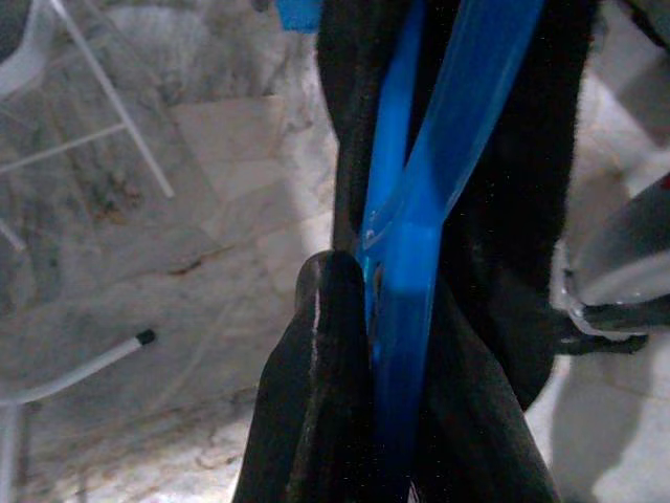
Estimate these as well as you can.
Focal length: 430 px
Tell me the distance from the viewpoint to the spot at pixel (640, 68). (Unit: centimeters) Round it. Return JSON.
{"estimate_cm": 94}
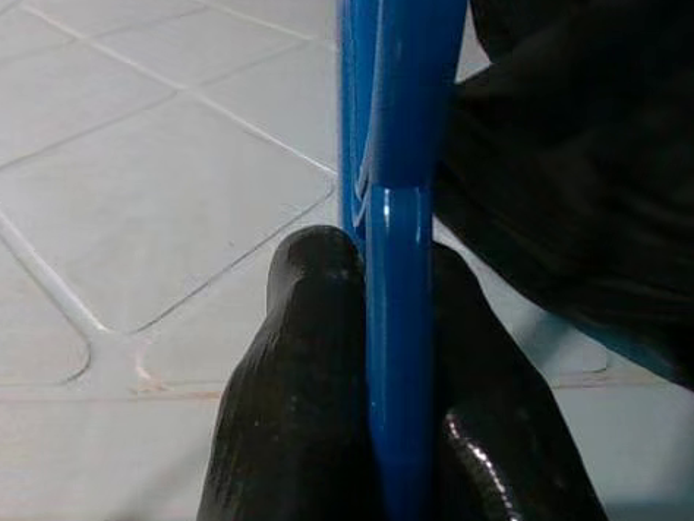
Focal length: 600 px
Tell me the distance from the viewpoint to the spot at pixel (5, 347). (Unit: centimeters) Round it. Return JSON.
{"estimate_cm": 15}
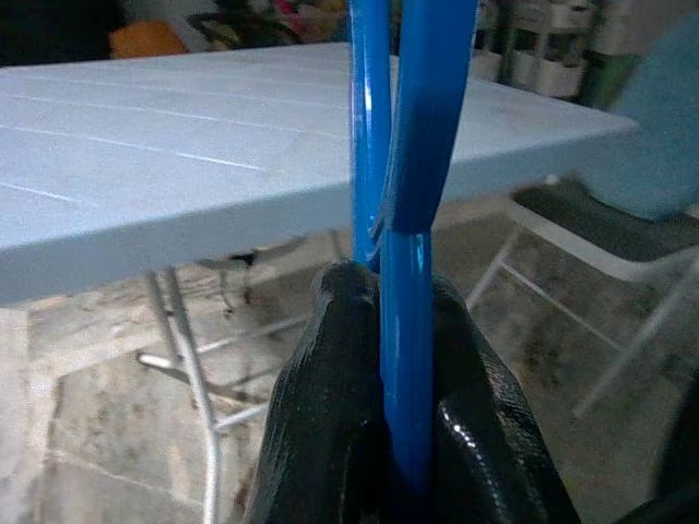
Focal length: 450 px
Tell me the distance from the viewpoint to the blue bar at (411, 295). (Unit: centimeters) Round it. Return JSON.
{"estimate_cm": 6}
